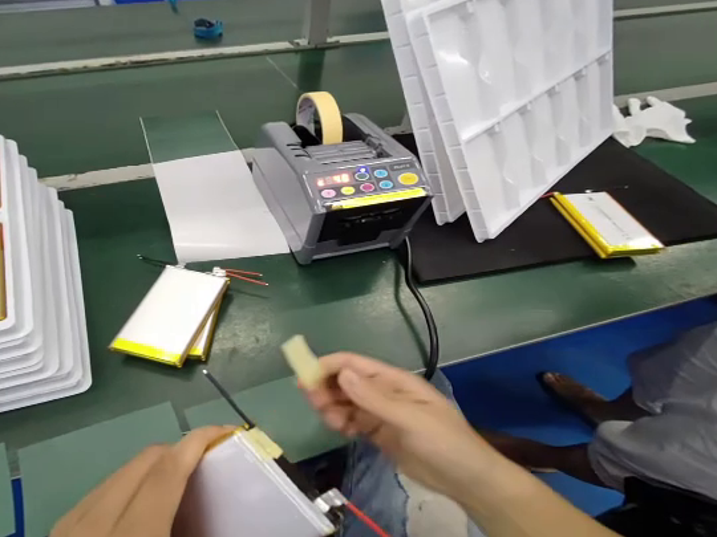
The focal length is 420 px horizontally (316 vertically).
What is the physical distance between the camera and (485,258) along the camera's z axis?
0.504 metres

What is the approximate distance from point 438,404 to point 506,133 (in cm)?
40.0

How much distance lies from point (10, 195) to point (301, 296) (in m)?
0.294

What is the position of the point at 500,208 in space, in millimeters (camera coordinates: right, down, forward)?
(153, -89, 510)

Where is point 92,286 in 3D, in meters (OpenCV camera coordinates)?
(-0.274, 0.025, 0.384)

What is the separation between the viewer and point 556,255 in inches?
20.77

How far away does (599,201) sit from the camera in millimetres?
568

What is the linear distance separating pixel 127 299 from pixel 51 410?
143 mm

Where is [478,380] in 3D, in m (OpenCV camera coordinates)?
(0.313, 0.405, 1.227)

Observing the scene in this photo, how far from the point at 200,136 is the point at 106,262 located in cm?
31.1

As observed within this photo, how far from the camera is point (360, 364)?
0.254 meters

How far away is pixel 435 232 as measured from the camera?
0.503 meters

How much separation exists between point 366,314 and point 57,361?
0.281m

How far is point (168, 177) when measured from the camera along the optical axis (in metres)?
0.508

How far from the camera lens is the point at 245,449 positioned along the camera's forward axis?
0.177m

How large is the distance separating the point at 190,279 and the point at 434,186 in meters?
0.286

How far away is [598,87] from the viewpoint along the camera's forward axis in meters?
0.645

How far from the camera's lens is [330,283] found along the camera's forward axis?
0.448 metres
